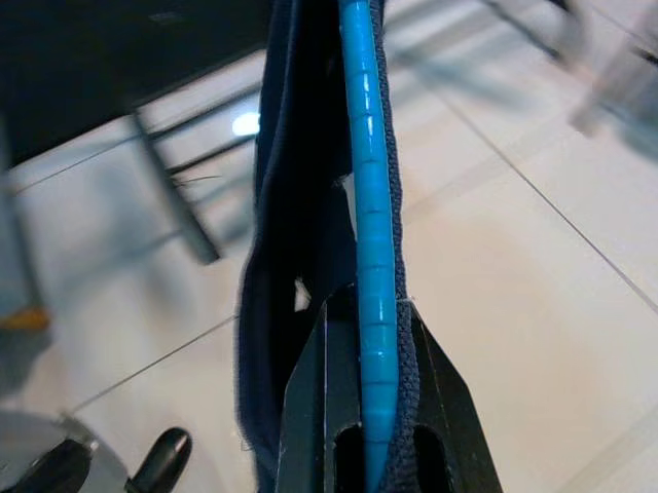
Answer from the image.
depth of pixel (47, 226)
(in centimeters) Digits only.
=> 93.7
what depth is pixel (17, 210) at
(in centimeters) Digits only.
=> 96.7
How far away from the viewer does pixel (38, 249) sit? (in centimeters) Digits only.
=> 91.0
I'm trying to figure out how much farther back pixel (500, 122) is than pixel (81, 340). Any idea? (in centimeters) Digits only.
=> 14.2
